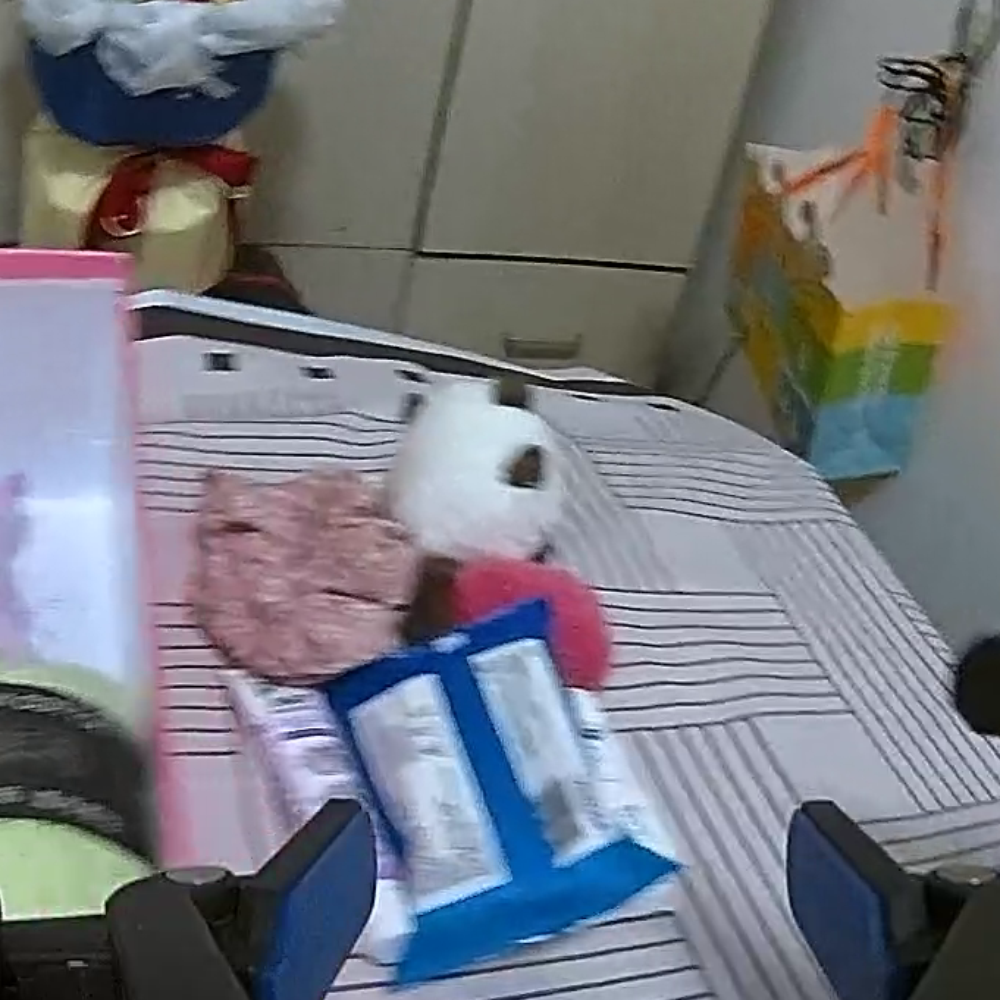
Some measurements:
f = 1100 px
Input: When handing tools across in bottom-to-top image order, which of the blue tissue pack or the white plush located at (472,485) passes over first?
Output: the blue tissue pack
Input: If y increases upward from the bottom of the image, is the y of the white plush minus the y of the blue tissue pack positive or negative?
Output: positive
